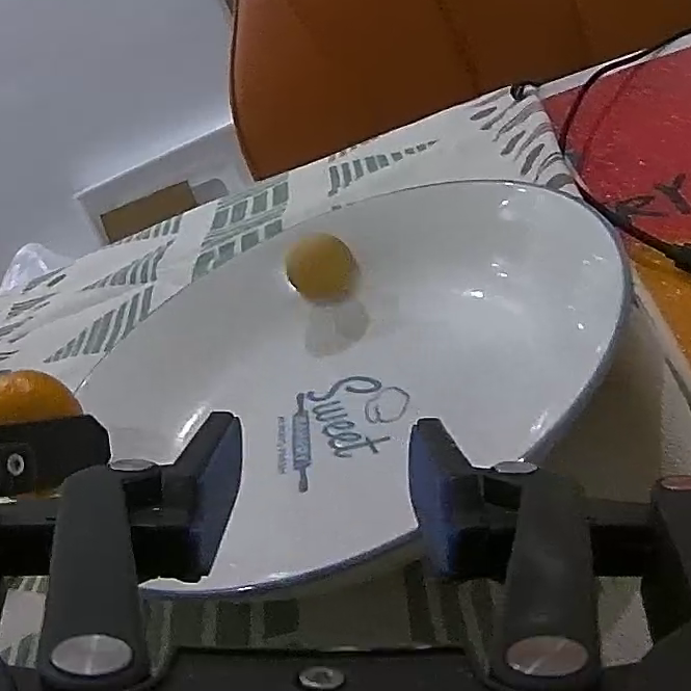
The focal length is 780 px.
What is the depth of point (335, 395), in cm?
28.2
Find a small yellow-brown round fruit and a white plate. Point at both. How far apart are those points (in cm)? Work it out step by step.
Small yellow-brown round fruit: at (319, 261), depth ≈ 31.9 cm
White plate: at (481, 317), depth ≈ 27.7 cm
Difference in the image plane ≈ 6.2 cm
Depth difference = 31.9 - 27.7 = 4.2 cm
Distance = √(difference in the image plane² + depth difference²) = √(6.2² + 4.2²) = 7.5 cm
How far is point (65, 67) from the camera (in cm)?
175.0
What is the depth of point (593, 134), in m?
0.412
